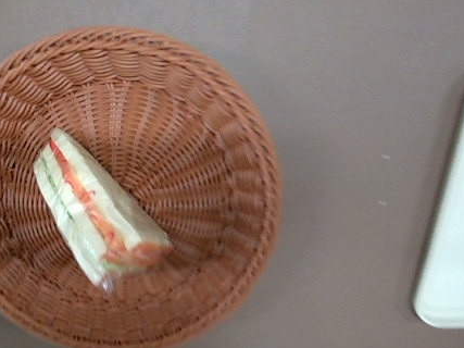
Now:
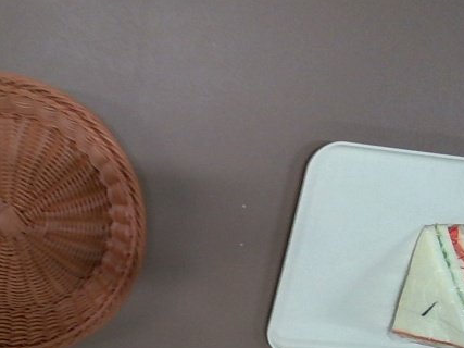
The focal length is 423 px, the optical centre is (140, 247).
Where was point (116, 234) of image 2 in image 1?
[240, 205]
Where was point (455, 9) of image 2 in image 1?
out of view
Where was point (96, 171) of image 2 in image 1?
[211, 134]
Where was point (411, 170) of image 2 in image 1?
out of view
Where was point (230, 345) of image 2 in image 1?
[369, 320]
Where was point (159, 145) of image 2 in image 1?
[282, 94]
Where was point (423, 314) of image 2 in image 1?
out of view
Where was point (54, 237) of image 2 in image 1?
[167, 216]
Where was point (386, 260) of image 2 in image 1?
out of view
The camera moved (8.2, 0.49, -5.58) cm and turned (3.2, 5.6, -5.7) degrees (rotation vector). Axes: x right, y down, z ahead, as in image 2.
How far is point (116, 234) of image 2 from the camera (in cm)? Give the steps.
In image 1: (240, 205)
Lens distortion: small
Without the rotation = (240, 205) rotated by (-3.2, -5.6, 5.7) degrees = (199, 237)
Disparity in x = 199 - 116 = 83 px
Pixels from centre = 199 - 140 = 59 px
Depth = (focal length × move right - pixels from centre × move ahead) / disparity = (423 × 8.2 - 59 × (-5.58)) / 83 = (3468.6 - (-329.22)) / 83 = 3797.82 / 83 = 45.8 cm
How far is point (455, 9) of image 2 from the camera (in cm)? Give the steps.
In image 1: out of view, so can't triangulate
Estimated depth ≈ 41.8 cm
